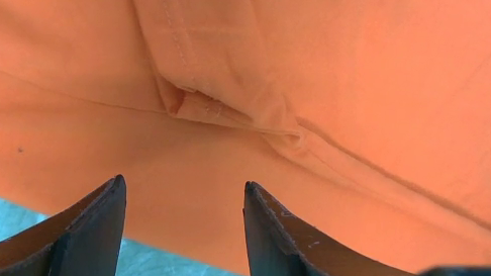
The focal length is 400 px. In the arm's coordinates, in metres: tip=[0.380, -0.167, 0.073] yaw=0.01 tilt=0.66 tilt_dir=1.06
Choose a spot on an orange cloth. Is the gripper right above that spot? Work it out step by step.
Orange cloth: at (320, 49)
Going straight down, the gripper lands at: (147, 142)
Gap right in the picture: about 0.096 m
Gap up in the picture: about 0.045 m
Picture right, in the arm's axes = (cos(yaw), sin(yaw)) = (cos(0.01), sin(0.01)) = (1.000, 0.010)
Picture up, in the arm's axes = (-sin(yaw), cos(yaw)) = (-0.010, 1.000)
Move = gap right * picture right + gap up * picture up = 0.096 * (1.000, 0.010) + 0.045 * (-0.010, 1.000) = (0.096, 0.046) m
Target = tip + move = (0.380, -0.167) + (0.096, 0.046) = (0.476, -0.121) m
Distance to move = sqrt(0.096^2 + 0.046^2) = 0.106 m
Lined up (within 0.02 m)? 0.106 >= 0.02, so no
